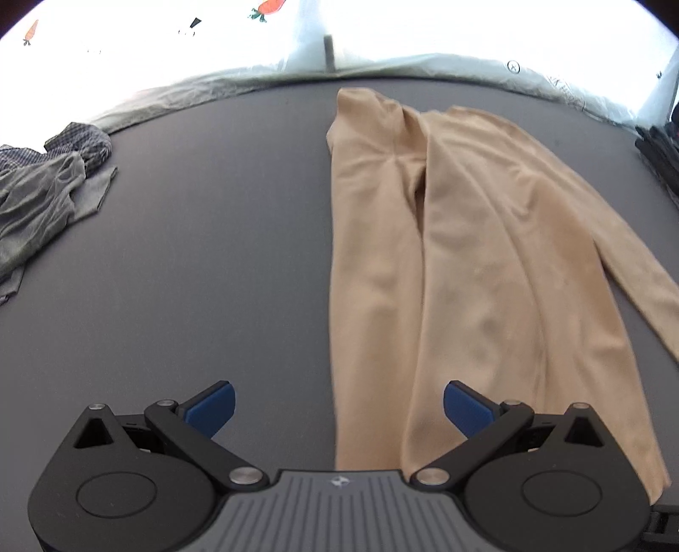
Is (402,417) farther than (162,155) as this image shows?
No

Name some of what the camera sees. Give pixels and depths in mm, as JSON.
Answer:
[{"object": "dark grey table", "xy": [212, 255], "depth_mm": 260}, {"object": "tan long-sleeved garment", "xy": [458, 263], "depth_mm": 218}]

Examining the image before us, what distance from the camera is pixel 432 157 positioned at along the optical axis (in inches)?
9.70

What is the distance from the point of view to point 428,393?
0.178 meters

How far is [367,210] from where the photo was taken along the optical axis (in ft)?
0.842

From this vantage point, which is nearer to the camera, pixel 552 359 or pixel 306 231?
pixel 552 359

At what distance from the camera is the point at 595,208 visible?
0.269 meters

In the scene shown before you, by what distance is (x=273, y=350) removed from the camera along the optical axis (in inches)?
8.50

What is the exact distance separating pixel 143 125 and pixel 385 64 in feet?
1.468

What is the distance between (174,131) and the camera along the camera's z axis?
39.2 cm

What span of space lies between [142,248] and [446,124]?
0.387 m

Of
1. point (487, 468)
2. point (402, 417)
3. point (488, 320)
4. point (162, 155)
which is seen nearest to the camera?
point (487, 468)

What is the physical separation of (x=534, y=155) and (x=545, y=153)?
3.3 cm

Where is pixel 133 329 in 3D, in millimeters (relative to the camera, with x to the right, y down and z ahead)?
(-172, 19, 228)

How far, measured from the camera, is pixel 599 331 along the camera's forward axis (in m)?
0.198

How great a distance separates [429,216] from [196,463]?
0.740 feet

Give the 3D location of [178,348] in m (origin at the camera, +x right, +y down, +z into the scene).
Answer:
(-0.120, 0.032, 0.218)

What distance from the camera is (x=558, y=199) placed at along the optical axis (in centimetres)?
24.2
